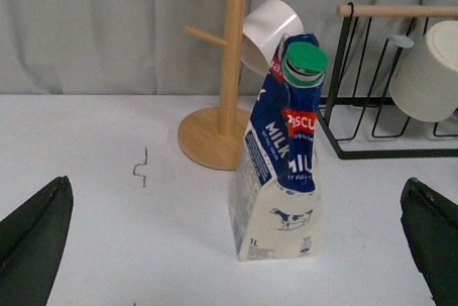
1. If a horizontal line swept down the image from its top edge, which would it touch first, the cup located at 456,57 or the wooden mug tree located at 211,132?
the cup
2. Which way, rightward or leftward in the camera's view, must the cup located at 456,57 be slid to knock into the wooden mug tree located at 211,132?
leftward
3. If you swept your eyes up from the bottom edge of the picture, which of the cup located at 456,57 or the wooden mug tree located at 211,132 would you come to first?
the wooden mug tree
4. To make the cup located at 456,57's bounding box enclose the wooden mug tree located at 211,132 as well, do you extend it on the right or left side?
left
